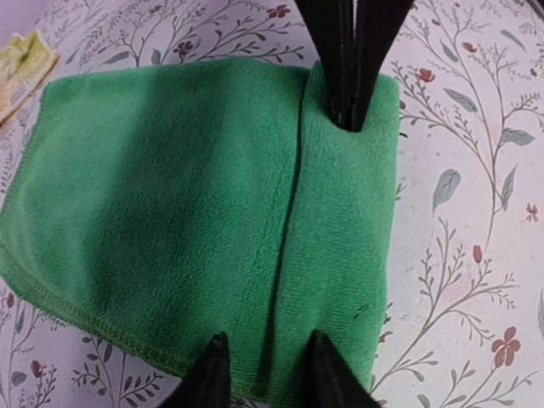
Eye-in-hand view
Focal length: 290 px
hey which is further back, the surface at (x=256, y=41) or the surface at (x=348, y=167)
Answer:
The surface at (x=256, y=41)
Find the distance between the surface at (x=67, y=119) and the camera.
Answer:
15.7 cm
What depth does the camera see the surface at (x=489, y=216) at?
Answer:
11.3 cm
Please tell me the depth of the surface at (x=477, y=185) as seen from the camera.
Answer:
11.9 cm
